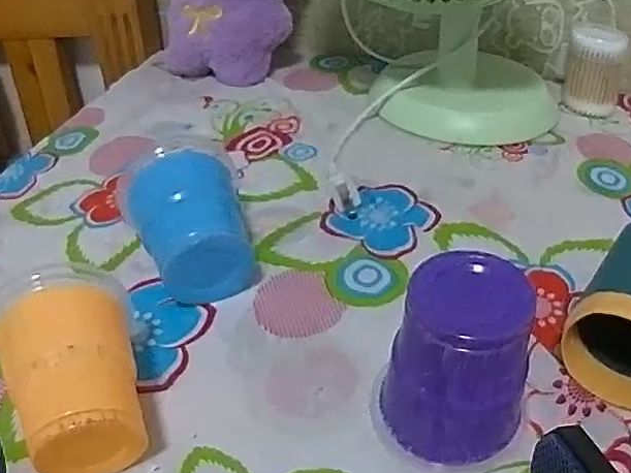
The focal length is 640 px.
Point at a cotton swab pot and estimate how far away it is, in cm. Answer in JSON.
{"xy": [594, 70], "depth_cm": 50.1}
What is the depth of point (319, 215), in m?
0.426
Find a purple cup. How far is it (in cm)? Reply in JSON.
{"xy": [462, 360], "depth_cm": 23.0}
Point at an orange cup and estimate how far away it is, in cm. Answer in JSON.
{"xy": [68, 389], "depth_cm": 25.0}
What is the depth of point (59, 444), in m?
0.246
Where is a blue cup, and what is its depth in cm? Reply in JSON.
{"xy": [192, 223], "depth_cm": 34.2}
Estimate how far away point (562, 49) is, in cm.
57.5
